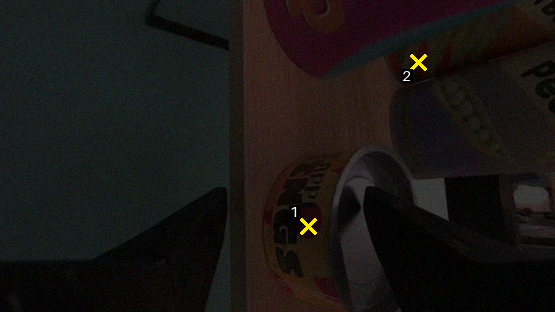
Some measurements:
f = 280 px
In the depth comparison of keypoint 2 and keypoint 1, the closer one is keypoint 1.
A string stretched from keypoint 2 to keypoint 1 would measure 0.146 m.
